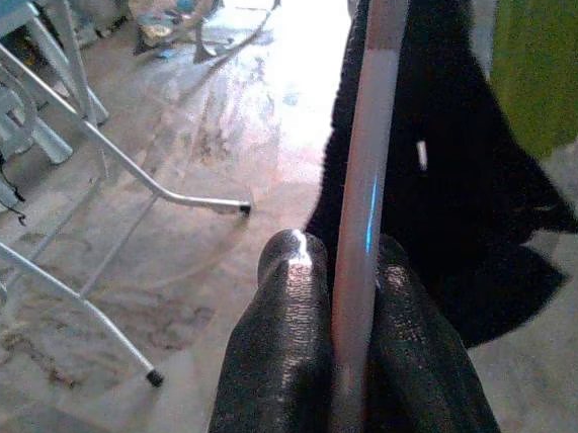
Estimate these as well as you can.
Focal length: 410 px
Tell me the distance from the camera to the spot at pixel <514, 415>. Use centimeters.
Answer: Depth: 68.2 cm.
The spot at pixel <218, 147> vs the spot at pixel <13, 300>: is the first one nearer the camera?
Answer: no
The spot at pixel <210, 277> closer than 200 cm to the lens?
Answer: yes
How much more depth does the spot at pixel <256, 145> have than the spot at pixel <519, 375> in centimeters?
Answer: That's about 57.5 cm.
Based on this photo, what's the distance between the spot at pixel <218, 147> and the spot at pixel <514, 415> in centimeters?
Answer: It's about 105.7 cm.
For this image, determine the depth of the spot at pixel <242, 235>. Use centimeters.
Answer: It's about 106.3 cm away.
